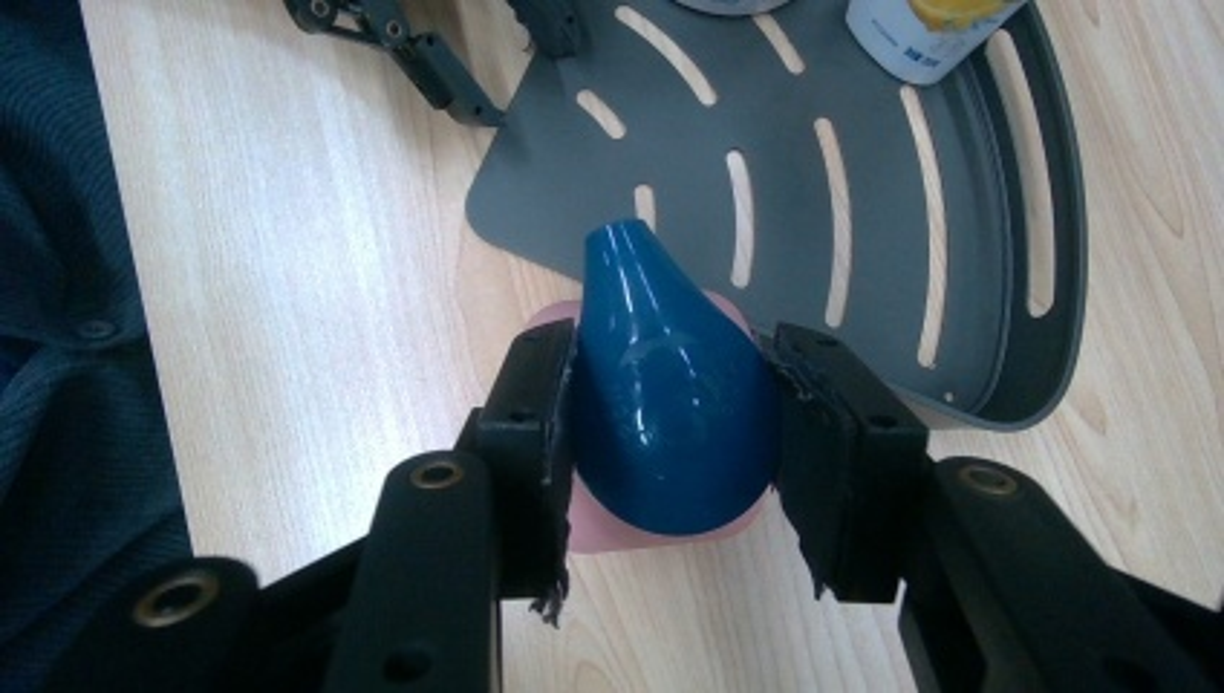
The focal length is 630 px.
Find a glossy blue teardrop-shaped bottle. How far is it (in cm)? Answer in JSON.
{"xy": [674, 411], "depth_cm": 9.3}
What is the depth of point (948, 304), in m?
0.25
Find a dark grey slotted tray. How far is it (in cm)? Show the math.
Pixel: (558, 177)
Edges: (468, 201), (1083, 220)
Apparent span = √((1083 - 468)² + (220 - 201)²) = 615 px
Physical span ≈ 22.2 cm
Distance from the camera = focal length × physical span / apparent span = 630 × 22.2 / 615 = 22.7 cm
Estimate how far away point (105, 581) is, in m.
0.26
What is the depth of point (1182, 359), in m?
0.26
